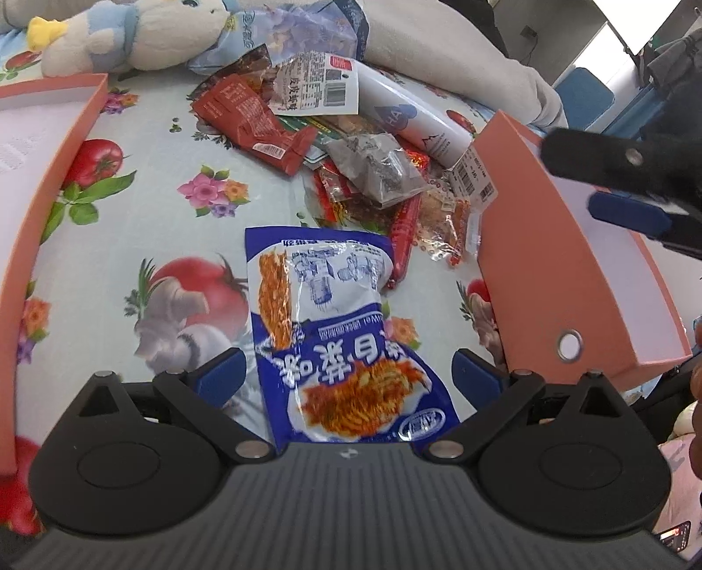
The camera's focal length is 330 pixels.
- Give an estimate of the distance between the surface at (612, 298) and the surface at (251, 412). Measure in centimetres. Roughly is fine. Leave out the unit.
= 24
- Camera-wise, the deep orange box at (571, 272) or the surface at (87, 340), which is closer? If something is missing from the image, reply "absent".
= surface at (87, 340)
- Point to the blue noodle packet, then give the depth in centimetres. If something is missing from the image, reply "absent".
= (334, 333), 20 cm
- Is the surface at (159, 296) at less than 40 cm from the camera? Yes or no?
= Yes
